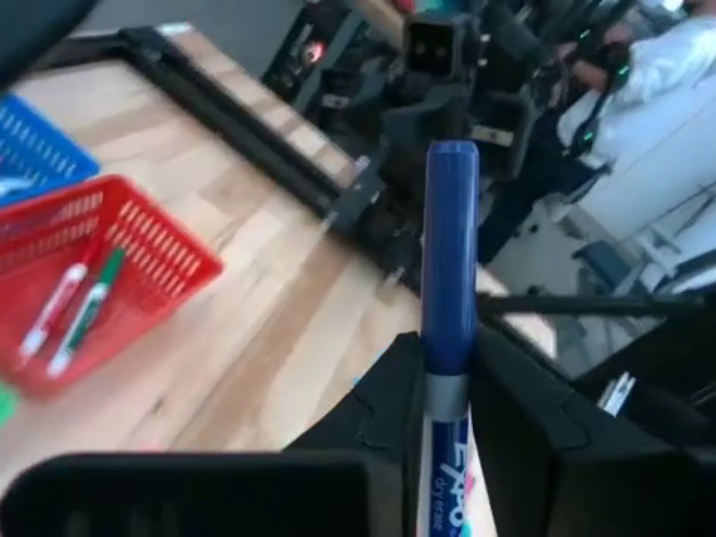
Question: Estimate how far from the lens the point at (467,209) is. No need to be exact. Reply in plain English.
Answer: Estimated at 93 mm.

Question: Estimate the true distance between the blue marker @ (449,322) and the point at (99,413). No need to be exact. Reply in plain English.
Answer: They're about 310 mm apart.

Question: For my depth test, please say which of the blue marker @ (449,322) and the point at (142,346) is the farther object. Reply in plain English.
Answer: The point at (142,346) lies farther out.

Question: The point at (233,224) vs the point at (99,413): how much deeper into the scene is the first? No need to be exact. Reply in plain English.
Answer: About 192 mm.

Question: Between the point at (573,445) and the point at (130,394), which is at greater depth? Reply in plain English.
Answer: It's the point at (130,394).

